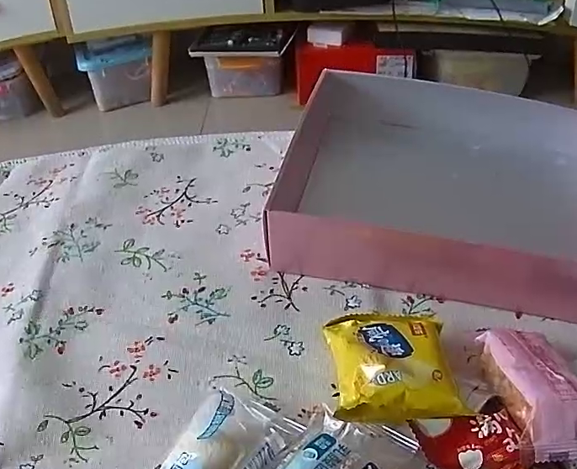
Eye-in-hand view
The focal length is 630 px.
Please tell me the depth of the spot at (231, 38) as seen from the camera.
Options: 73.3 cm | 115.8 cm
115.8 cm
So how far away from us is the spot at (241, 35) in this picture?
Options: 847.0 cm | 115.7 cm | 224.7 cm | 436.2 cm
115.7 cm
Please compute the straight-line distance between the spot at (231, 38) and the spot at (394, 374).
Options: 100.3 cm | 145.8 cm
100.3 cm
Which of these two is further from the camera: the spot at (135, 30), the spot at (8, 461)?
Options: the spot at (135, 30) | the spot at (8, 461)
the spot at (135, 30)
Of the spot at (379, 214) and the spot at (394, 374), which has the smaller depth?
Options: the spot at (379, 214) | the spot at (394, 374)
the spot at (394, 374)
How far away does the spot at (370, 336) sit from the point where this was shot?
Options: 30.6 cm | 62.1 cm
30.6 cm
what's the real distance the spot at (135, 30) to the spot at (8, 461)
Options: 37.4 cm | 22.9 cm | 99.6 cm | 61.0 cm
99.6 cm
